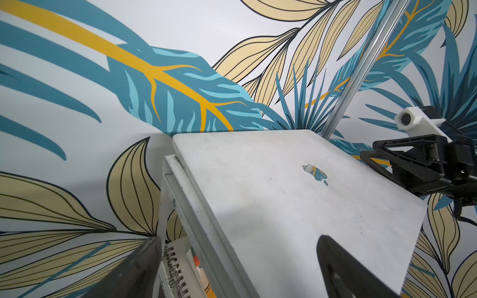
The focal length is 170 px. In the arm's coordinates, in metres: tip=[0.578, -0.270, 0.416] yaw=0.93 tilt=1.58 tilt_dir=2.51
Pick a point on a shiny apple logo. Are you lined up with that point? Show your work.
Shiny apple logo: pixel (310, 169)
Where the gripper would land, going straight down: (225, 271)
Gap right in the image: about 0.104 m
Gap up in the image: about 0.128 m
Image right, in the arm's axes = (cos(yaw), sin(yaw)) = (cos(0.93), sin(0.93)) = (0.598, 0.802)
Image up, in the arm's axes = (-sin(yaw), cos(yaw)) = (-0.802, 0.598)
Move = gap right * image right + gap up * image up = 0.104 * (0.598, 0.802) + 0.128 * (-0.802, 0.598) = (-0.040, 0.160) m
New position = tip + move = (0.578, -0.270) + (-0.040, 0.160) = (0.538, -0.110) m
Length of the move = sqrt((-0.040)^2 + 0.160^2) = 0.165 m
Lined up (within 0.02 m)? 0.165 >= 0.02, so no
